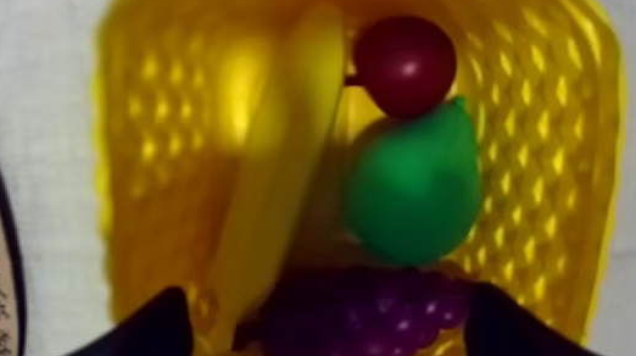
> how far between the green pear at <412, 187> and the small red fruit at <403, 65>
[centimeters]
5.0
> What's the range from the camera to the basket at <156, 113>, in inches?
5.8
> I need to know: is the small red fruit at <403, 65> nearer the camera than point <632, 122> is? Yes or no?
Yes
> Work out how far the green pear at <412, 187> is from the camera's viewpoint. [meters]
0.188
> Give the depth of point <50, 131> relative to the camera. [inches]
8.8
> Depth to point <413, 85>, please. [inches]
7.5
